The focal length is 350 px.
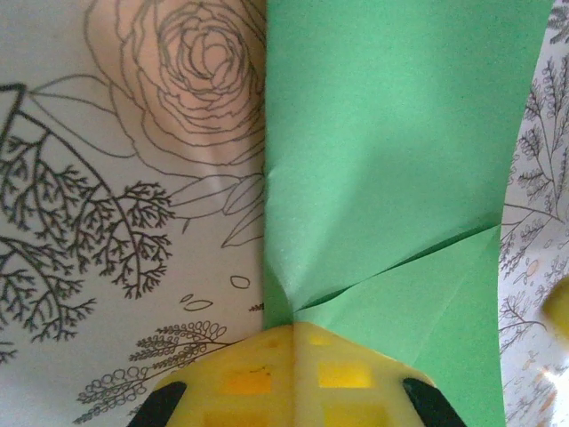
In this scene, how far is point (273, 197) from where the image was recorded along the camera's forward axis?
75 millimetres

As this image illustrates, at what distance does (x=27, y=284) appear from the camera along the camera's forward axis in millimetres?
57

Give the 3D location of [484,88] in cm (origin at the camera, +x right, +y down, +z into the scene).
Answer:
(5.7, -3.6, 9.9)

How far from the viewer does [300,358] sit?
7.1 cm

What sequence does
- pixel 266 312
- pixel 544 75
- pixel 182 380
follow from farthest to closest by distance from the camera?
pixel 544 75, pixel 266 312, pixel 182 380

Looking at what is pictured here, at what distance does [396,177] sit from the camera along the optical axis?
9.3cm

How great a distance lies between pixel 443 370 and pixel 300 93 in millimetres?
135

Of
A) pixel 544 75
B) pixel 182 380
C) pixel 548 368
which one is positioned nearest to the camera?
pixel 182 380

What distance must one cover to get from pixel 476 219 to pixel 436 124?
46mm

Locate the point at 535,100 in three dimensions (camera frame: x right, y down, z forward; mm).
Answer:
(83, -38, 114)

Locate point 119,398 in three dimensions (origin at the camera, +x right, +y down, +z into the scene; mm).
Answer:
(-36, 39, 73)

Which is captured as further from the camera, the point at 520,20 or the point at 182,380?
the point at 520,20

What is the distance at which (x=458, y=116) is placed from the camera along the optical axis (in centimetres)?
9.7

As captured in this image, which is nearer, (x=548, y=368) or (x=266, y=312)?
(x=266, y=312)

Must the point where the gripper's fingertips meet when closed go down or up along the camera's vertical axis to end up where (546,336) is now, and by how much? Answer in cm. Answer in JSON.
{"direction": "down", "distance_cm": 4.2}

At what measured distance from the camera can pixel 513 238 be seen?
0.466 ft

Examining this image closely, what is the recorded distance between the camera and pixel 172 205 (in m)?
0.07

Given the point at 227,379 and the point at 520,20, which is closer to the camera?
the point at 227,379

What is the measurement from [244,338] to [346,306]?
0.105 feet

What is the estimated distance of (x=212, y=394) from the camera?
0.198 ft

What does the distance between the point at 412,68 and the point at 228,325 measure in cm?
7.5

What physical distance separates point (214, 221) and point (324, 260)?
3.3cm

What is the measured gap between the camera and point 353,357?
0.235ft

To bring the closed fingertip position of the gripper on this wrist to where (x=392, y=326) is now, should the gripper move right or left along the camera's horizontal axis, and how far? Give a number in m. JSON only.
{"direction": "right", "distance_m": 0.034}

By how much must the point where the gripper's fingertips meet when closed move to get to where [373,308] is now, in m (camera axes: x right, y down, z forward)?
(0.025, -0.005, 0.015)

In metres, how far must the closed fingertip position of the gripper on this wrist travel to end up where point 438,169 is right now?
0.06

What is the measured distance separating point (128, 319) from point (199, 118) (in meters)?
0.04
